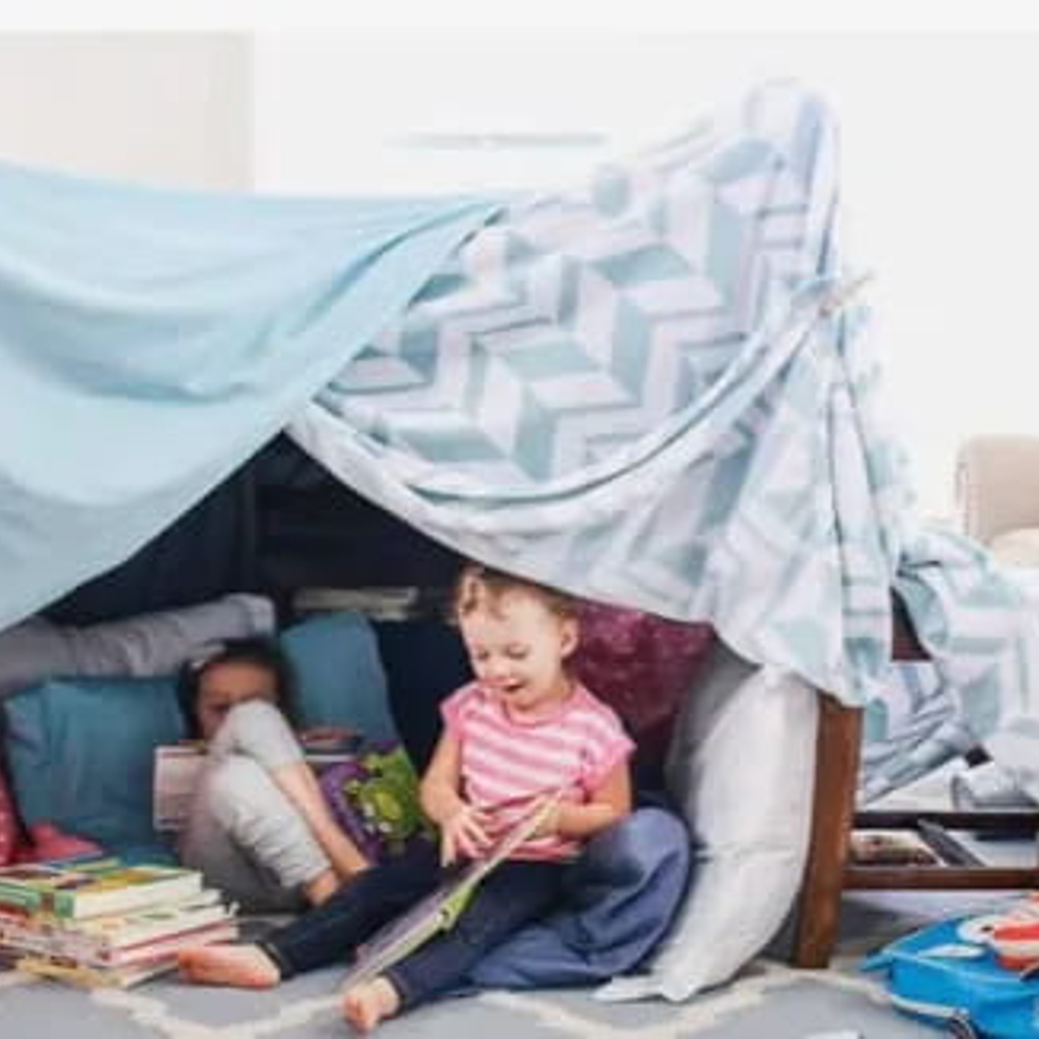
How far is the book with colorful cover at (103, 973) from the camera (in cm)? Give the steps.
Edge pixels: (11, 967), (173, 970)
True size ≈ 17.2 cm
Apparent size = sqrt((173 - 11)^2 + (970 - 967)^2) = 162 px
Focal length ≈ 1780 px
Distance = focal length * true size / apparent size = 1780 * 17.2 / 162 = 189.0 cm
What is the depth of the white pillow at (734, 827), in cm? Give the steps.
Edge pixels: (775, 670), (676, 1002)
True size ≈ 38.0 cm
Apparent size = sqrt((775 - 676)^2 + (1002 - 670)^2) = 346 px
Distance = focal length * true size / apparent size = 1780 * 38.0 / 346 = 195.5 cm
